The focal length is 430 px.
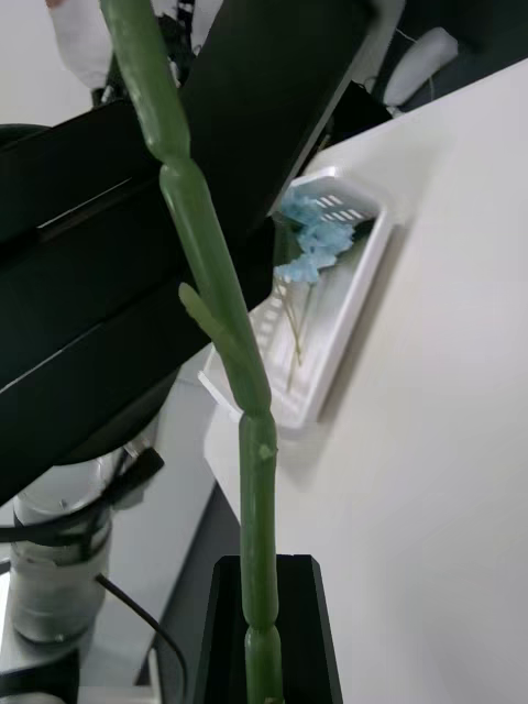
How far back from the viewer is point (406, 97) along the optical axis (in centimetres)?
205.4

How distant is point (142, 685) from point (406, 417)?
324.4 cm

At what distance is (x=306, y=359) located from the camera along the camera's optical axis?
27.29 inches

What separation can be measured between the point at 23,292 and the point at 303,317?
67.3 cm

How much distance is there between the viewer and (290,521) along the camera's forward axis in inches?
23.88

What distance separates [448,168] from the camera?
540mm

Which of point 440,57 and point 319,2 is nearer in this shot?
point 319,2

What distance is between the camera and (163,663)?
8.631 ft

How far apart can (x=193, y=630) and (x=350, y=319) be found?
2.510m

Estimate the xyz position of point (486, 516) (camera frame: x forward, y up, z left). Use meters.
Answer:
(0.359, -0.137, -0.191)

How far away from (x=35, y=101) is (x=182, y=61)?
1371 mm

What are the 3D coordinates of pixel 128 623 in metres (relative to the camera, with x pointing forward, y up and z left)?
(2.694, -1.699, 0.819)

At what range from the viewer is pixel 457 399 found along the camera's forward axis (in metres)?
0.422

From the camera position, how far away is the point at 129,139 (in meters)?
0.100

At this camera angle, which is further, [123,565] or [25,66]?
[123,565]

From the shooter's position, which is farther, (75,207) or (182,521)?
(182,521)

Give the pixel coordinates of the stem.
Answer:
(226, 330)

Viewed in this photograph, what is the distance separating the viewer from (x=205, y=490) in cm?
271.1
